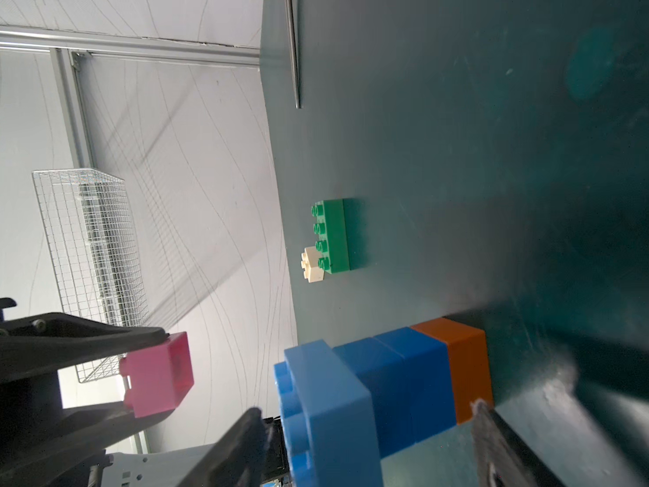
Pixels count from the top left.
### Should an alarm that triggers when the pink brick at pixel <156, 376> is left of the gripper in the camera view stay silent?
no

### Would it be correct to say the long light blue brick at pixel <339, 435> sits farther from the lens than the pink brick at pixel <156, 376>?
no

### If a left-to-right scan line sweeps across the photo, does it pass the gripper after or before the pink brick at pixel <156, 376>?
after

